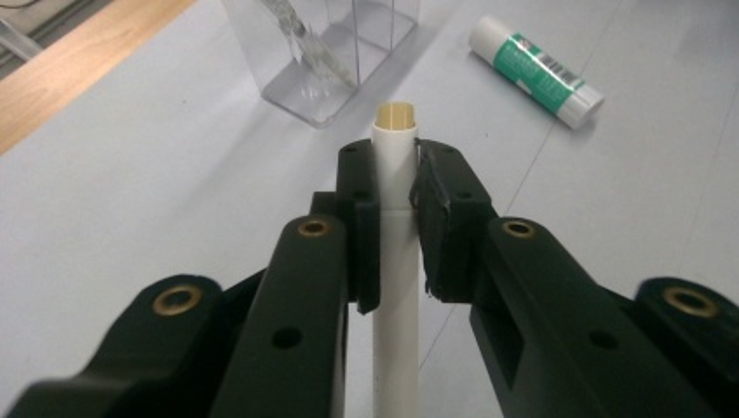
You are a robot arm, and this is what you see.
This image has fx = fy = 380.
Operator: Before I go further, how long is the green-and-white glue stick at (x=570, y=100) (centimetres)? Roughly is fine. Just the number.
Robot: 10
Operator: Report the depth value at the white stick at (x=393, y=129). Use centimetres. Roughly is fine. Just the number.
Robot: 11
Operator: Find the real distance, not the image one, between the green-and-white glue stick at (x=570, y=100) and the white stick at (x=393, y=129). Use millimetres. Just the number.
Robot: 175
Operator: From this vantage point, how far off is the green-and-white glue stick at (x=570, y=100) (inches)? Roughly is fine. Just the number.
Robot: 9
